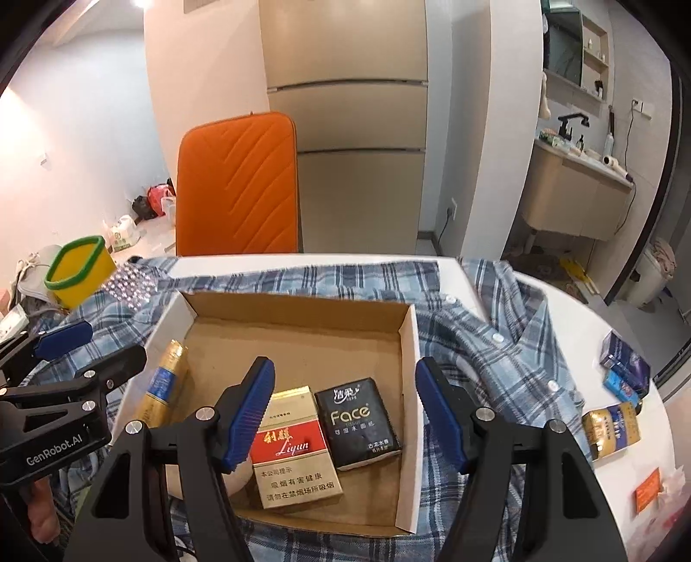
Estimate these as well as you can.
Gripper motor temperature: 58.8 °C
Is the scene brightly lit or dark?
Brightly lit

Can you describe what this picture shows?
Robot grippers are positioned around an open cardboard box holding a few small packs, on a white table partly covered by a blue plaid garment, with an orange chair behind it.

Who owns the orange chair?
Can't tell from the photo

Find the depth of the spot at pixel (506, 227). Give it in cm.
102.8cm.

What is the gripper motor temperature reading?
The gripper motor temperature reads 58.8 °C.

